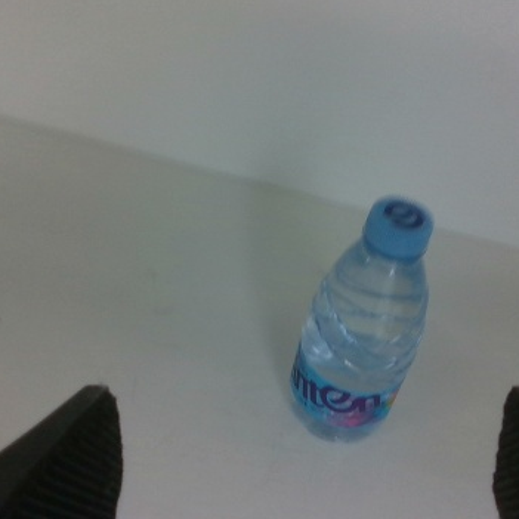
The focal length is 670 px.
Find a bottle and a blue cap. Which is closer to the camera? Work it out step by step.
Bottle: pixel (361, 333), depth ≈ 33.6 cm
Blue cap: pixel (398, 229), depth ≈ 30.4 cm
Compare the depths: 30.4 < 33.6
Closer: blue cap
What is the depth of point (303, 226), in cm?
55.0
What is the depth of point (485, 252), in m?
0.56
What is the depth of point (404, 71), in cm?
48.9
